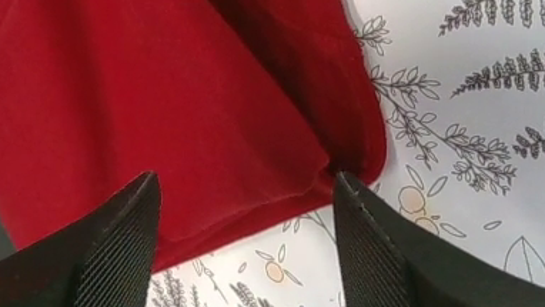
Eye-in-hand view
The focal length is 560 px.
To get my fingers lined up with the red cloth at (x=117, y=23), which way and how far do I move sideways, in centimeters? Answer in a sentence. For the fingers to line up with the red cloth at (x=117, y=23), the hand should shift 4.7 cm to the left.
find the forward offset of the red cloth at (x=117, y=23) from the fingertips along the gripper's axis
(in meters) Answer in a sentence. The approach depth from the fingertips to the red cloth at (x=117, y=23) is about 0.073 m.
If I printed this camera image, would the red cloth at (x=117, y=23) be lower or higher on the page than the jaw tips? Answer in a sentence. In the camera image, the red cloth at (x=117, y=23) appears higher than the jaw tips.
